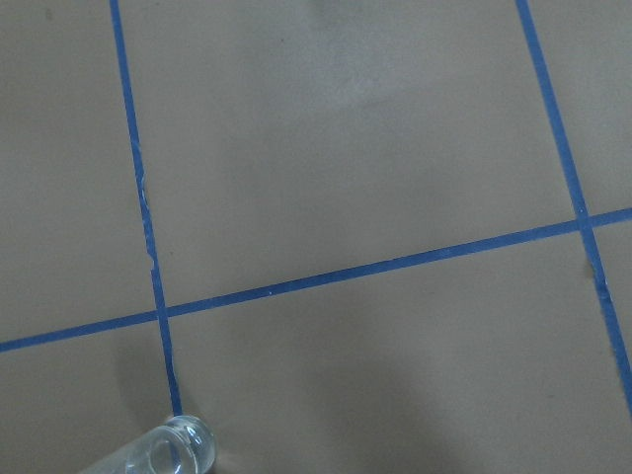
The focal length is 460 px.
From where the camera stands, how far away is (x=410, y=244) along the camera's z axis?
42.2 cm

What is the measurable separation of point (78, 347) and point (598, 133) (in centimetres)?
53.9

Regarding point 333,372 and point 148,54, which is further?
point 148,54

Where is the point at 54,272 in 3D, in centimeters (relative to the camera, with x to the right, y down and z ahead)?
(-27.6, 3.9, 48.0)

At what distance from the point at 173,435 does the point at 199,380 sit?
5.8cm

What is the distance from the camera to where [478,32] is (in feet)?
1.404

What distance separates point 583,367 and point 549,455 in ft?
0.264

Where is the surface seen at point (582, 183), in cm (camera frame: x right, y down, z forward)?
(23.4, -4.6, 40.2)

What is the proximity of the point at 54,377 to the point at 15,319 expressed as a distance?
77mm

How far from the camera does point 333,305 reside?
0.429 m

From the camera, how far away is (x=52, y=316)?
476 mm

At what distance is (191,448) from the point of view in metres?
0.401

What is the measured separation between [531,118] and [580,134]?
0.144 ft

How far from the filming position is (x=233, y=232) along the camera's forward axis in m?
0.451

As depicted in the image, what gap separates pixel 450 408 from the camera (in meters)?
0.405

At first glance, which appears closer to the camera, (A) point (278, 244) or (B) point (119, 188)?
(A) point (278, 244)

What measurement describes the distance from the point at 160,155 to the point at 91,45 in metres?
0.152

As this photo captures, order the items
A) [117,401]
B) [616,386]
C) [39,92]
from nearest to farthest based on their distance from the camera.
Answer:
[616,386], [117,401], [39,92]

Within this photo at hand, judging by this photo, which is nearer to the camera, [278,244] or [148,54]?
[278,244]

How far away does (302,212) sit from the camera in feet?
1.448

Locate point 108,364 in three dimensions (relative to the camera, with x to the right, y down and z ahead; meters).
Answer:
(-0.211, 0.131, 0.462)

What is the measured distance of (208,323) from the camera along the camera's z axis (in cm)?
44.8

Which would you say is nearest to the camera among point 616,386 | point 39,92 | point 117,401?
point 616,386
